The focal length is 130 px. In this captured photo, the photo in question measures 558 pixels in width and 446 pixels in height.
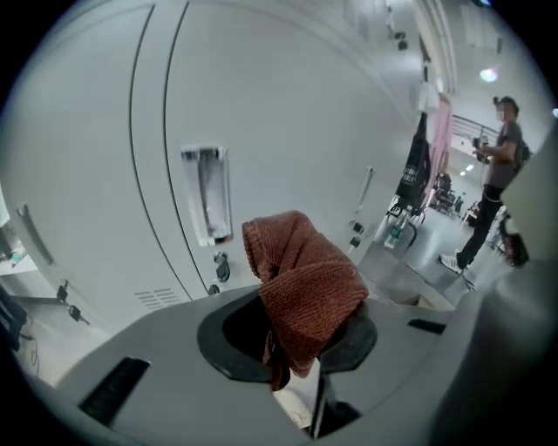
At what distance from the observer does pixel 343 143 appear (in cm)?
17.4

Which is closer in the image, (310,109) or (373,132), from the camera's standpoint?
(310,109)

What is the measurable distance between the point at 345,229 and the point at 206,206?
30.3 centimetres

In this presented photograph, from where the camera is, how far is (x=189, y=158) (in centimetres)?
10.7

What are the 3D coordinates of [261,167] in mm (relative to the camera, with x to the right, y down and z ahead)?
(-21, -63, 145)

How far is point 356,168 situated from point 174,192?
0.914 ft

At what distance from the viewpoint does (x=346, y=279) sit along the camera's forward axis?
6.7 cm

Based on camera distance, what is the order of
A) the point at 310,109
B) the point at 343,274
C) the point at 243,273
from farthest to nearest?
the point at 243,273, the point at 310,109, the point at 343,274

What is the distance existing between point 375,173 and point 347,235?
0.558 feet

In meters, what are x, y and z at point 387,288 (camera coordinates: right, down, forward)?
(0.783, 0.486, 0.737)

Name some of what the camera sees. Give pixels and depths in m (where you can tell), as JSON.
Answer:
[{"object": "door handle", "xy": [203, 193], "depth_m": 0.132}, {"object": "person", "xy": [493, 175]}, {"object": "rust-red knitted cloth", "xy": [301, 278]}, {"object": "key lock", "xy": [221, 266], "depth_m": 0.194}]

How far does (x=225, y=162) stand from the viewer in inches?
4.88

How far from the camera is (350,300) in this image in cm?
6.1

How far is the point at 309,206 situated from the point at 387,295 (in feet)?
3.481

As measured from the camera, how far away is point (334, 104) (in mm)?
134

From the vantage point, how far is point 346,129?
0.163 m

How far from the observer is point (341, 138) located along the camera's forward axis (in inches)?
6.58

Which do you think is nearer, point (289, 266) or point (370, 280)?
point (289, 266)
